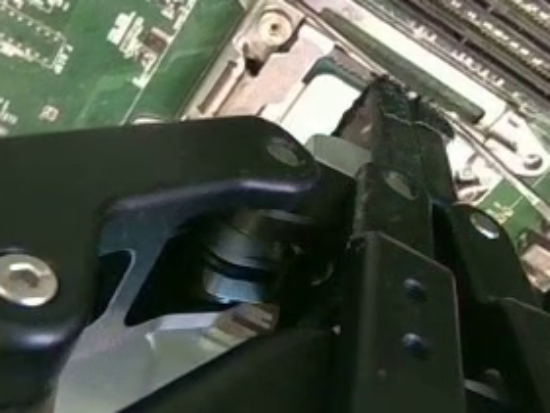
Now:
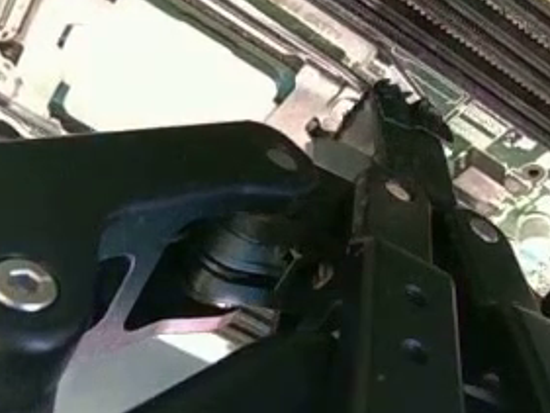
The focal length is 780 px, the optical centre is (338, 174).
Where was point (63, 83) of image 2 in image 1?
hidden
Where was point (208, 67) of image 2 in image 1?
hidden
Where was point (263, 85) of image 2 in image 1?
hidden
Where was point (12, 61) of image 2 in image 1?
hidden
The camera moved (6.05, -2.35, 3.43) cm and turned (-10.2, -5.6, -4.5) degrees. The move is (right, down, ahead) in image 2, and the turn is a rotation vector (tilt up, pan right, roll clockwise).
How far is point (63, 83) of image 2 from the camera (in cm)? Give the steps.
In image 1: hidden, so can't triangulate
Depth by eye ≈ 17.7 cm
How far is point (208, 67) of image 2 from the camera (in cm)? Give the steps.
In image 1: hidden, so can't triangulate
Depth by eye ≈ 16.5 cm
